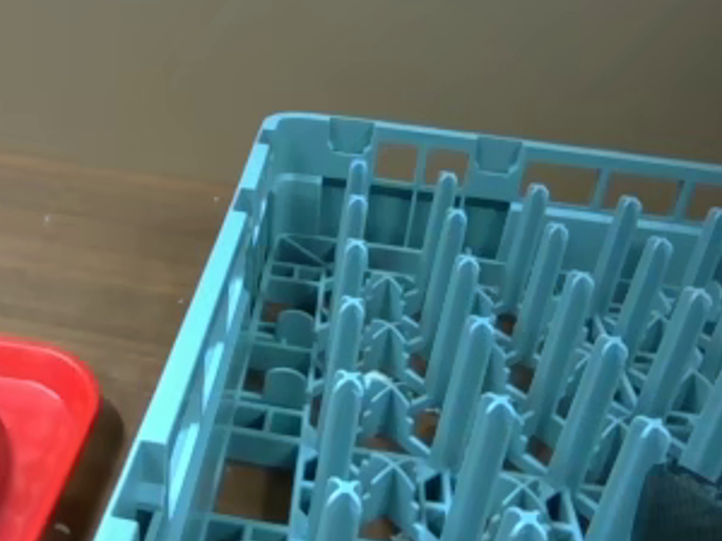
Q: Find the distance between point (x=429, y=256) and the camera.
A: Around 47.3 cm
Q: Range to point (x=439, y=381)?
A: Around 40.0 cm
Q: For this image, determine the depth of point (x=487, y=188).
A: Around 51.0 cm
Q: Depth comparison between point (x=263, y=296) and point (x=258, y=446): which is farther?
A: Point (x=263, y=296)
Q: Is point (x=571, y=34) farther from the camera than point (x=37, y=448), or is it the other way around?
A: Point (x=571, y=34)
